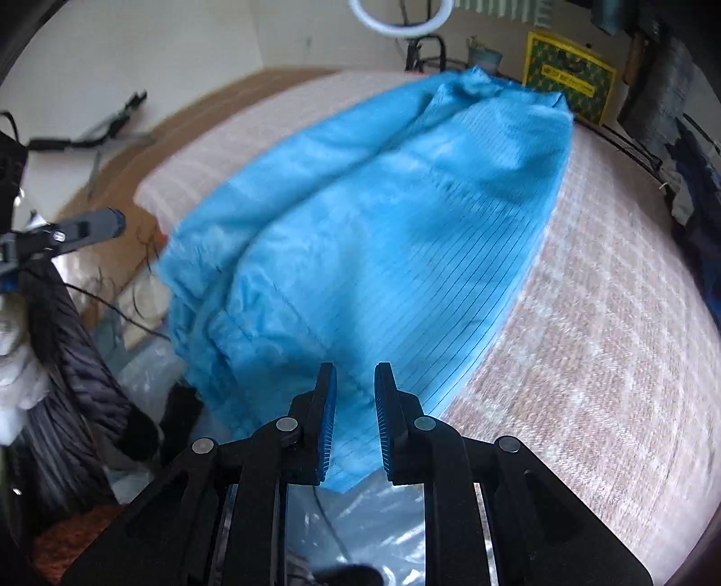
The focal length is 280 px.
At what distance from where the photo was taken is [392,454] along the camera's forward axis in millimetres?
66

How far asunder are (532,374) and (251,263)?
0.645 ft

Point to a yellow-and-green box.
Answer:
(570, 85)

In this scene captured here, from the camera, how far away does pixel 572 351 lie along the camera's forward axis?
156mm

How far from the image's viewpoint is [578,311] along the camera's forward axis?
0.17 meters

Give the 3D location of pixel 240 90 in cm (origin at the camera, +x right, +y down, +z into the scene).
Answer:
(-86.0, -157.0, 149.5)

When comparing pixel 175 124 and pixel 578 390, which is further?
pixel 175 124

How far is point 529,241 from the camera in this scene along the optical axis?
0.555ft

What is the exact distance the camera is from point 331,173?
230 mm

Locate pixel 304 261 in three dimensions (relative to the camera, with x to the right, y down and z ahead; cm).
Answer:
(-3.1, -2.4, 17.0)

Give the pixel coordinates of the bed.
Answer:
(608, 360)

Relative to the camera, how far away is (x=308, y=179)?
22.8 centimetres

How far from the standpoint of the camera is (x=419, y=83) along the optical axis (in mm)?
380

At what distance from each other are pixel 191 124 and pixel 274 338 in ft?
6.11

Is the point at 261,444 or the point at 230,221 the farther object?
the point at 230,221

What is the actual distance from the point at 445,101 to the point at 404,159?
0.22m

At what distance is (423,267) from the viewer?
0.17 meters

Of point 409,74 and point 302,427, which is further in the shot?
point 409,74

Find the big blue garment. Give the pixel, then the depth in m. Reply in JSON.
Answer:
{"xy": [383, 216], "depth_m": 0.189}

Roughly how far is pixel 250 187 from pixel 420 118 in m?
0.22
